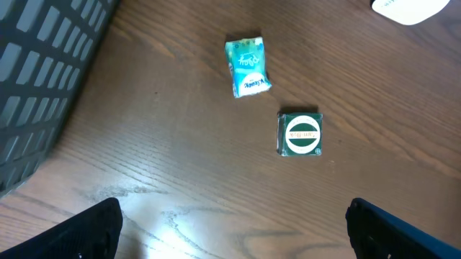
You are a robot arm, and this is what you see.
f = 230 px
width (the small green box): 6.7 centimeters
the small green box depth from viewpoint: 34.2 centimeters
